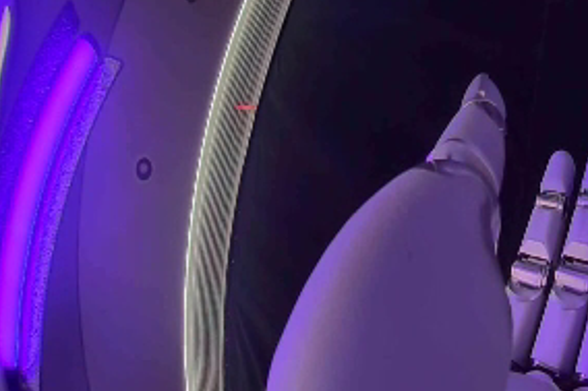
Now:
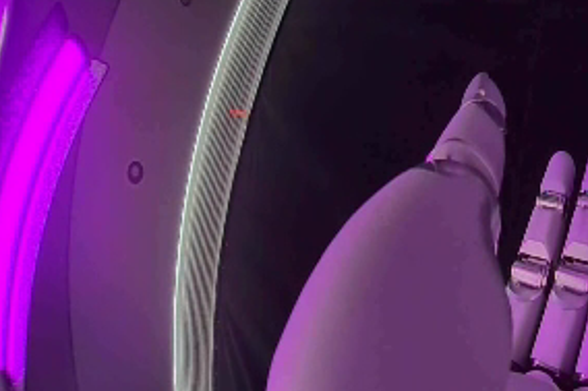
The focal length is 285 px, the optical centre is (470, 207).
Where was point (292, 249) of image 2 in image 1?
[302, 240]
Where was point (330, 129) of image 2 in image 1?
[337, 121]
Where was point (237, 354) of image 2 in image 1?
[246, 346]
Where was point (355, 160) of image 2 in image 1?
[362, 152]
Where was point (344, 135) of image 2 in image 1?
[352, 127]
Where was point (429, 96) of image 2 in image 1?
[435, 88]
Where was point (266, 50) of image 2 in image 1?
[271, 45]
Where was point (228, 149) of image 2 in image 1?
[237, 142]
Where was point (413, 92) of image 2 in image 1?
[419, 84]
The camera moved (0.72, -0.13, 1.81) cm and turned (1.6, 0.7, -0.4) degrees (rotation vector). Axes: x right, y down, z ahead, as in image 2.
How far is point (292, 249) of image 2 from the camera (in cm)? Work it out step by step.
Match in image 1: (302, 240)
Lens distortion: too large to triangulate
Depth ≈ 80.0 cm
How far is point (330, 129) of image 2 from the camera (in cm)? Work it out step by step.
Match in image 1: (337, 121)
Lens distortion: too large to triangulate
Depth ≈ 82.6 cm
